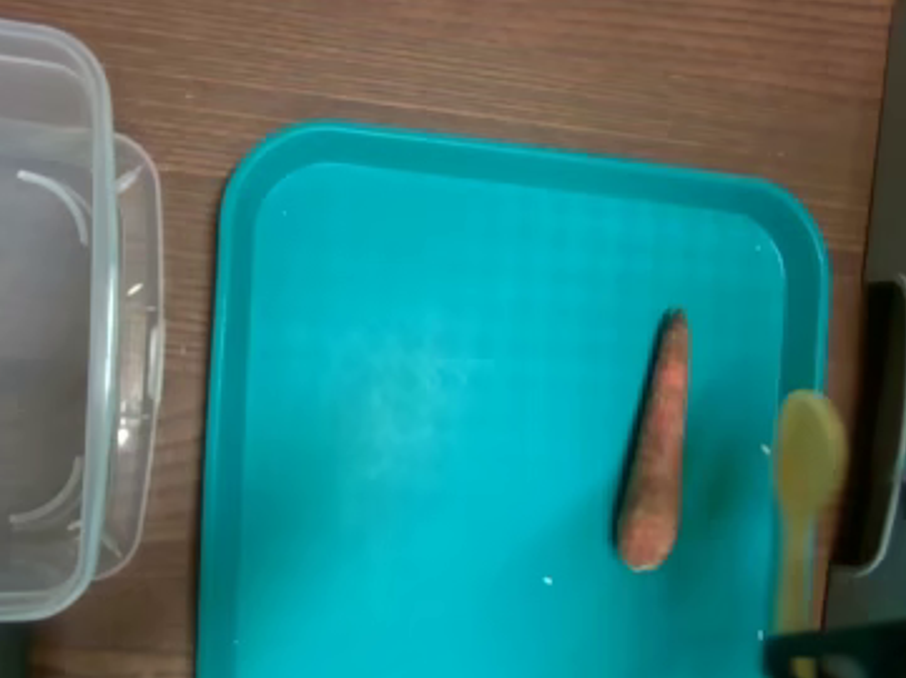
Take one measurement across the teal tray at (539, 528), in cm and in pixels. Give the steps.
Physical size ≈ 28.8 cm
Opposite edges: (205, 508), (773, 543)
Size in pixels = √((773 - 205)² + (543 - 508)²) = 569 px
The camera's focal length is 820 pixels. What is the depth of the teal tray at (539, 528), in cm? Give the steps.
Depth = focal length × physical size / size in pixels = 820 × 28.8 / 569 = 41.5 cm
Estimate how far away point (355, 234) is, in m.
0.372
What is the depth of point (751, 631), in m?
0.427
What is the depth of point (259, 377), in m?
0.365
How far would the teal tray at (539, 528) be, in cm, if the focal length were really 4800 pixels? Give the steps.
Depth = focal length × physical size / size in pixels = 4800 × 28.8 / 569 = 243.0 cm
